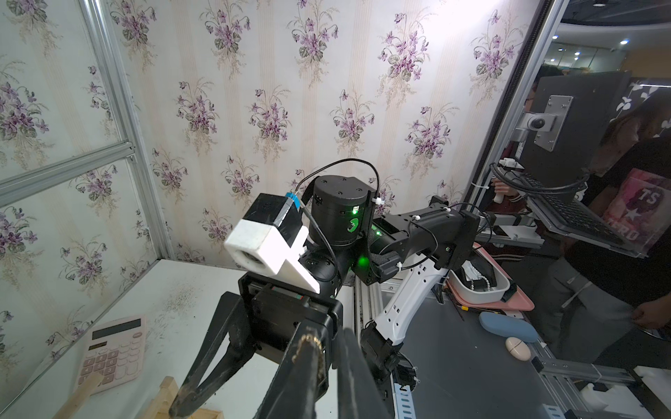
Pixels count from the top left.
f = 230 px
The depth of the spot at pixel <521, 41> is 542 millimeters.
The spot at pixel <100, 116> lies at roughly 627 millimeters from the camera.
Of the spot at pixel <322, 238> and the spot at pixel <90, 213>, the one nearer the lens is the spot at pixel <322, 238>.
